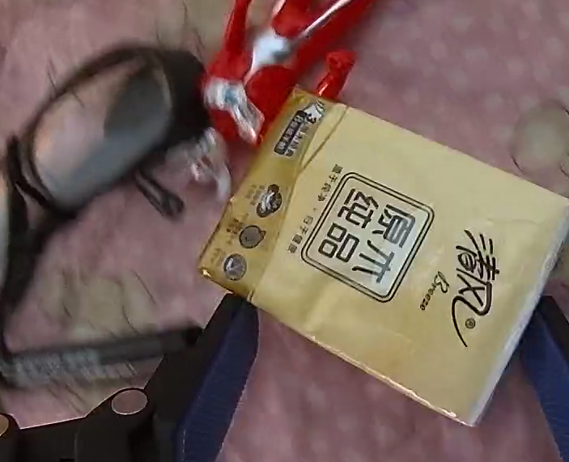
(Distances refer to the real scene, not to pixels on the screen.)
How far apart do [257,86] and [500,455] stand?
0.121 m

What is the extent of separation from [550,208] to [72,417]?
0.588ft

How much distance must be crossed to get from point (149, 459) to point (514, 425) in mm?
89

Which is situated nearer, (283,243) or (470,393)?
(470,393)

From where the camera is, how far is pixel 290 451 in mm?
136

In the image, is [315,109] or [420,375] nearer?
[420,375]

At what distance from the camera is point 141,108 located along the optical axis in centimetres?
15.4

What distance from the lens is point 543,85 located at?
11.6 centimetres

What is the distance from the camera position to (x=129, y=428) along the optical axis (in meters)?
0.077

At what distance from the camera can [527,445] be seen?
0.360ft

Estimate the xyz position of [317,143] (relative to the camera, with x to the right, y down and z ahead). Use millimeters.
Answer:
(8, -21, 117)

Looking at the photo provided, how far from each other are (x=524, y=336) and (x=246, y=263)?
0.067 m

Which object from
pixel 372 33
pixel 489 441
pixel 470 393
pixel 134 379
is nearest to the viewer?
pixel 470 393

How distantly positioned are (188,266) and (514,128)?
0.344 feet

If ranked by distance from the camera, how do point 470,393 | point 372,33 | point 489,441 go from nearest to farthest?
1. point 470,393
2. point 489,441
3. point 372,33

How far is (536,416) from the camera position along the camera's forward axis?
110 millimetres

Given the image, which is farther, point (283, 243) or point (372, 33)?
point (372, 33)

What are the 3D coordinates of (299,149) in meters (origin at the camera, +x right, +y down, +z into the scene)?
(0.004, -0.019, 0.118)

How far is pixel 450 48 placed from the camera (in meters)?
0.127

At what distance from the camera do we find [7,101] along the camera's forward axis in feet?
0.686

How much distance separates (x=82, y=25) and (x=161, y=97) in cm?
7.6

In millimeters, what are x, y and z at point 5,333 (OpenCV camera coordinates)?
(-125, 48, 194)

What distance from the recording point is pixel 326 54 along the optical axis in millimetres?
141
